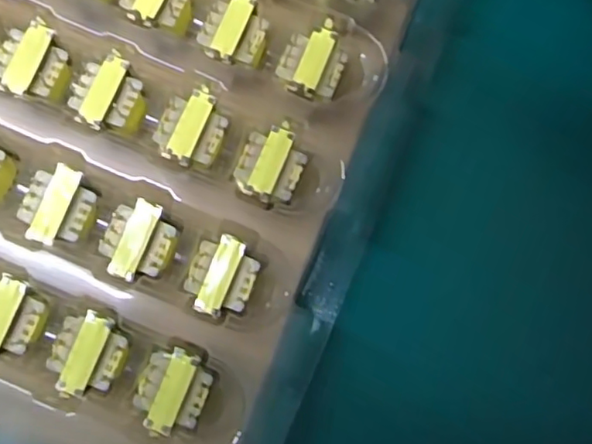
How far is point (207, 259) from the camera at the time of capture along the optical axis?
0.148 metres

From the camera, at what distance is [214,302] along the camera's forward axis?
146 millimetres

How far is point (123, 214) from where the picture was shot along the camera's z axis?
149 millimetres

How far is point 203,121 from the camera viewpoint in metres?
0.153

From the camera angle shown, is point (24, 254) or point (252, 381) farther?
point (252, 381)

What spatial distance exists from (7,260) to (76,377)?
1.26 inches

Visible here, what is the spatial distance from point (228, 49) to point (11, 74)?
0.182 feet

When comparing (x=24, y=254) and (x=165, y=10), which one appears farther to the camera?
(x=165, y=10)

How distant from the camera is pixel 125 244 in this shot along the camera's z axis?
146 mm

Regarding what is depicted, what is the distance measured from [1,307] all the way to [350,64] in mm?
107

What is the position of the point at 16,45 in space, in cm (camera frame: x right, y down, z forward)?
(-7.2, -4.6, 15.1)

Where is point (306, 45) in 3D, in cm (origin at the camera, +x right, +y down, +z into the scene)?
(0.3, -4.7, 15.8)

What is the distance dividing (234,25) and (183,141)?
0.034 meters

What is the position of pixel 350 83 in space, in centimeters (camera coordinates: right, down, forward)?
(1.5, -3.7, 16.0)

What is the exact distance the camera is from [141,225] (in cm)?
14.6

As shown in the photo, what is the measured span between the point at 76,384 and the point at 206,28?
96 mm

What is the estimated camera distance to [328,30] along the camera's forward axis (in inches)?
6.25

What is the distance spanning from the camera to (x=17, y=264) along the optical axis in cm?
13.8

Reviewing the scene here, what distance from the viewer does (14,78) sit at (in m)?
0.149

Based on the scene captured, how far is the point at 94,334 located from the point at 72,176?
3.9 centimetres

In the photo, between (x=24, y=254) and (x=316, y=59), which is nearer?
(x=24, y=254)
